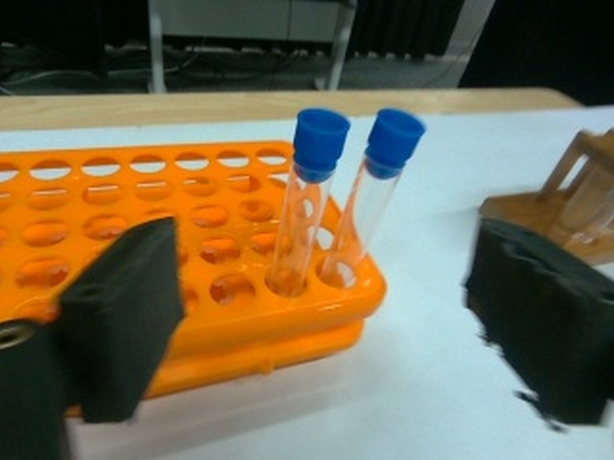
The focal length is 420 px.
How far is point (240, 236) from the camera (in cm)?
18.6
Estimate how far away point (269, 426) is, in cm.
17.4
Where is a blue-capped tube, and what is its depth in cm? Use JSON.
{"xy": [398, 131], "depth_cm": 12.9}
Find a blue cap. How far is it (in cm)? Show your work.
Pixel: (321, 133)
Endpoints: (312, 181), (325, 110)
Size in the image = √((325 - 312)² + (181 - 110)²) = 72 px
Real size ≈ 2.2 cm
Distance from the camera = focal length × real size / size in the image = 420 × 2.2 / 72 = 12.8 cm
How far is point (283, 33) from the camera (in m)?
1.706
